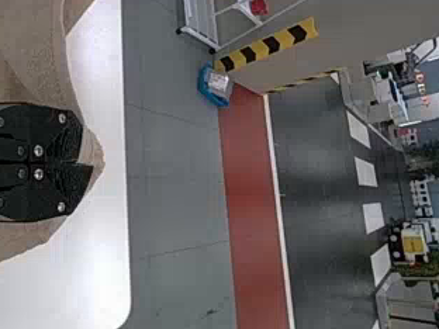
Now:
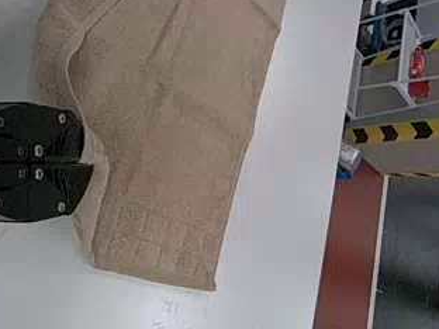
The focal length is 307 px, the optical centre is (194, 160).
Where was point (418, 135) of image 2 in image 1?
[271, 50]
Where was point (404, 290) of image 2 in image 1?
[304, 187]
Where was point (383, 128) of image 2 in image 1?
[243, 51]
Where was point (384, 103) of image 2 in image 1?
[237, 27]
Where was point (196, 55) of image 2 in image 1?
out of view
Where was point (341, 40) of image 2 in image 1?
out of view
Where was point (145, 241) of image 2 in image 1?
out of view
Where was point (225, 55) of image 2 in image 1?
out of view
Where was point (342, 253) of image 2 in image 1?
[241, 173]
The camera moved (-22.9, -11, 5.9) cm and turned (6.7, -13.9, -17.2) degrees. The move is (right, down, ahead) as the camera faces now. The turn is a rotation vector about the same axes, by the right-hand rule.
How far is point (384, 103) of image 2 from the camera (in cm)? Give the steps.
Same point in image 1: (237, 27)
Lens distortion: small
Without the rotation = (237, 27) rotated by (-6.7, 13.9, 17.2) degrees = (347, 89)
Shift in x = 347 - 384 = -37 px
Pixels from centre = 347 - 194 = 153 px
Depth = (focal length * move right - pixels from centre * move ahead) / shift = (307 * (-22.9) - 153 * 5.9) / (-37) = (-7030.3 - 902.7) / (-37) = -7933 / (-37) = 214.4 cm
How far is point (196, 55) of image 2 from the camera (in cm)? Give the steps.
Same point in image 1: out of view, so can't triangulate
Depth by eye ≈ 38.1 cm
